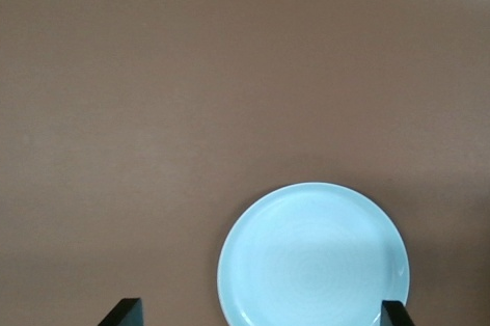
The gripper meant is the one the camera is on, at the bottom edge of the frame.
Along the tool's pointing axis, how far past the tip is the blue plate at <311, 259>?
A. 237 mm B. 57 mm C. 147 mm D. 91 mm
A.
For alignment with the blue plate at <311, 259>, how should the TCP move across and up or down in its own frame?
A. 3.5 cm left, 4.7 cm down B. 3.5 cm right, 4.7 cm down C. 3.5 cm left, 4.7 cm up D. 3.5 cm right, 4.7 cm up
B.
